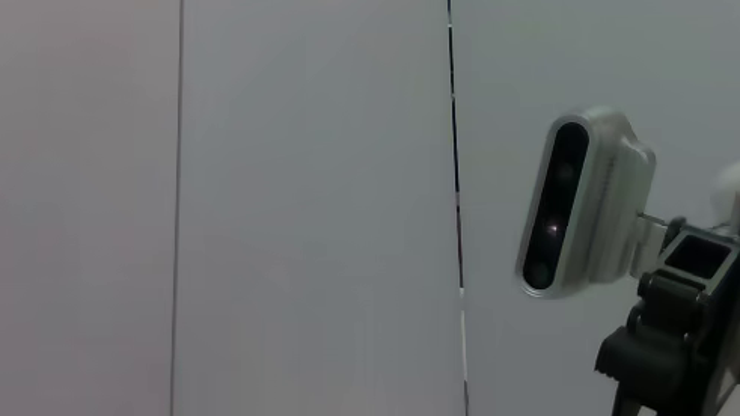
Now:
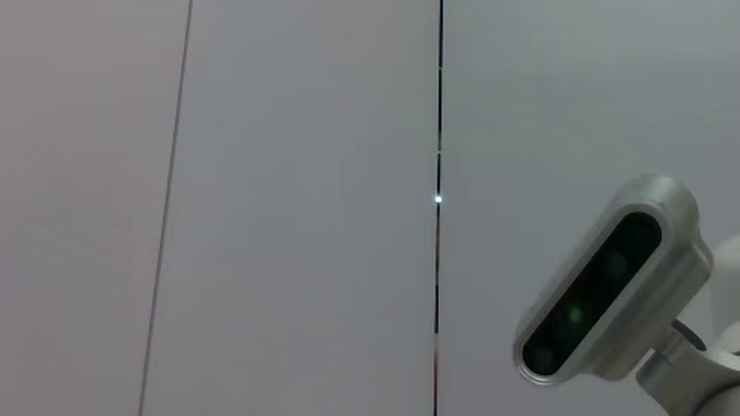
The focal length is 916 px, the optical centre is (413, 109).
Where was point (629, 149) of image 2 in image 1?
[638, 5]
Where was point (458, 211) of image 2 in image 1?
[472, 81]
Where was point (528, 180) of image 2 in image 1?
[539, 44]
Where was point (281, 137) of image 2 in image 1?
[289, 16]
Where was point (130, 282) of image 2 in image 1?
[156, 161]
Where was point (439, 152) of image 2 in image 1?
[450, 27]
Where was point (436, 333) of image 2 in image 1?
[458, 199]
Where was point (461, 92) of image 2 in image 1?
out of view
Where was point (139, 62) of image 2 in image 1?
out of view
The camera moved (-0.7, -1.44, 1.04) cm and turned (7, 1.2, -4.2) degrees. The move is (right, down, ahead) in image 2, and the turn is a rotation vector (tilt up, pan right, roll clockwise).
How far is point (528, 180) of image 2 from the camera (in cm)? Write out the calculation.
Same point in image 1: (539, 44)
Lens distortion: small
With the camera's turn undone = (539, 44) rotated by (-7, -1.2, 4.2) degrees = (520, 165)
Shift in y = 165 - 180 = -15 px
Pixels from centre = 165 - 109 = 56 px
Depth = (focal length * move down - pixels from centre * move ahead) / shift = (916 * (-1.44) - 56 * 1.04) / (-15) = (-1319.04 - 58.24) / (-15) = -1377.28 / (-15) = 91.8 cm
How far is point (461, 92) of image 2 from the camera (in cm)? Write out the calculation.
Same point in image 1: out of view, so can't triangulate
Estimated depth ~ 100.0 cm
